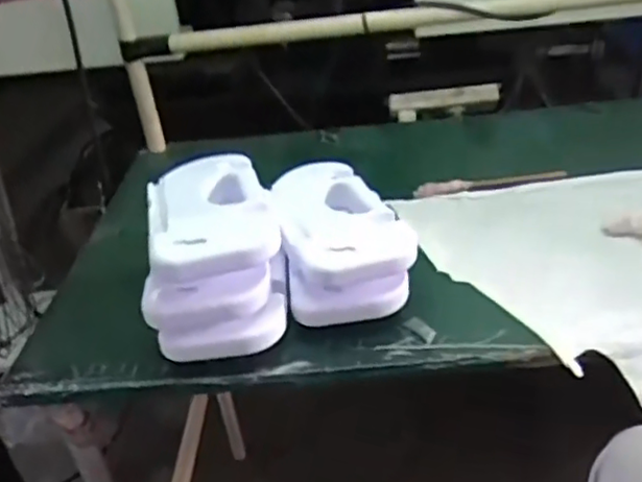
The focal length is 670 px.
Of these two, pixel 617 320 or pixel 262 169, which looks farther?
pixel 262 169

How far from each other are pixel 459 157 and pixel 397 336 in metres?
0.539

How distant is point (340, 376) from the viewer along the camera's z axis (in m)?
0.626

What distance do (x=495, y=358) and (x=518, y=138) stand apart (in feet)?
1.770

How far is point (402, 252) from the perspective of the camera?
63.6cm

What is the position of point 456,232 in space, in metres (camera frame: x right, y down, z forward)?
(0.164, -0.011, 0.808)

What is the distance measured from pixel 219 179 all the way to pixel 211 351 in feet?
0.679

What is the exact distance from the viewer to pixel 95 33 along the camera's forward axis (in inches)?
43.69

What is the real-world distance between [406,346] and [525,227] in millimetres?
253

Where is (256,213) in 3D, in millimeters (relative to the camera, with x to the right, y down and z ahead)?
(-63, -27, 655)

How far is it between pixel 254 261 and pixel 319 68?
641 mm

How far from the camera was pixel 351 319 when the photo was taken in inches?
25.57

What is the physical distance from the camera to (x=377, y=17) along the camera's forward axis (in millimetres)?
944

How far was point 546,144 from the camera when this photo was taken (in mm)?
1059

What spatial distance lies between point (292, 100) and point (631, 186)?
23.41 inches

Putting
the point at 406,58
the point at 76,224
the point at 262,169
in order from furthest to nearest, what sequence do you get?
the point at 76,224 → the point at 406,58 → the point at 262,169

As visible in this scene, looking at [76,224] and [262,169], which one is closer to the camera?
[262,169]

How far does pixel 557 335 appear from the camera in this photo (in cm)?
62.3

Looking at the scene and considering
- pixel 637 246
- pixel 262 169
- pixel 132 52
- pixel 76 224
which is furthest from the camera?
pixel 76 224

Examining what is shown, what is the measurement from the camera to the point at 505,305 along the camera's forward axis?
675 millimetres

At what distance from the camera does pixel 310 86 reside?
46.57 inches

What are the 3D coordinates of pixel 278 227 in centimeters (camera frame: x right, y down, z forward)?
(-4.1, -1.3, 65.2)
